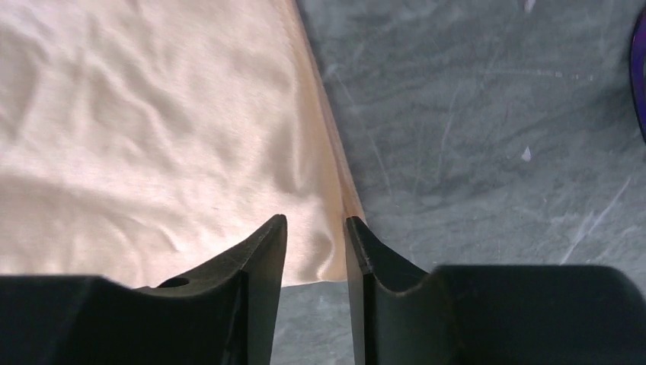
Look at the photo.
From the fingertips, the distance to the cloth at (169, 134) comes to 3.4in.
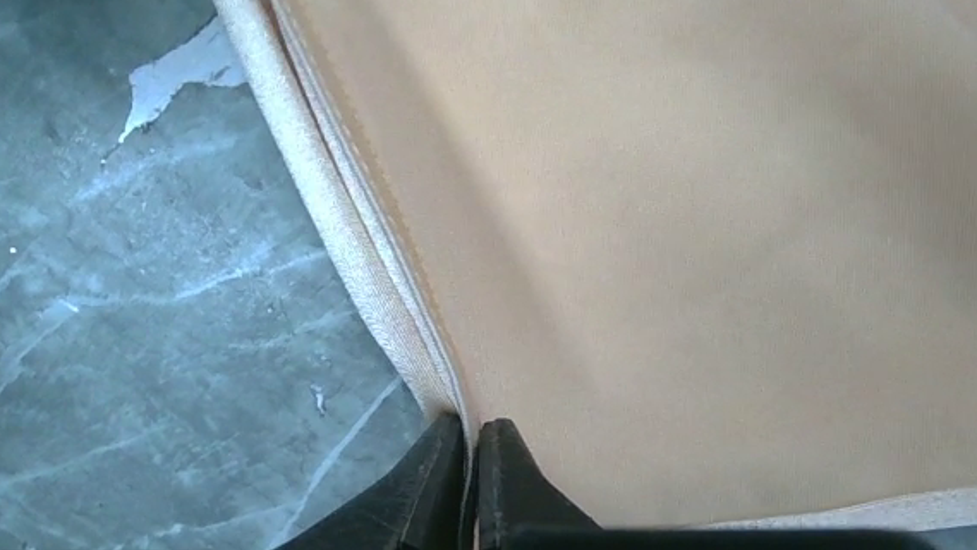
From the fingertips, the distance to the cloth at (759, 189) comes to 3.2in.
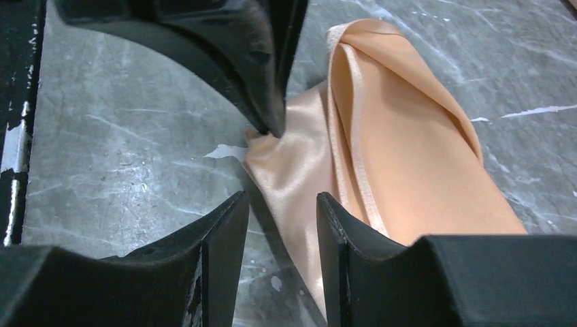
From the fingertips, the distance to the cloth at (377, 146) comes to 3.3in.
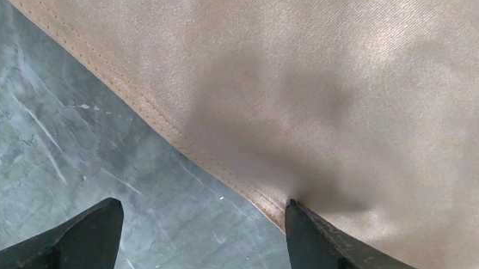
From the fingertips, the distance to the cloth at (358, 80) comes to 2.9in.
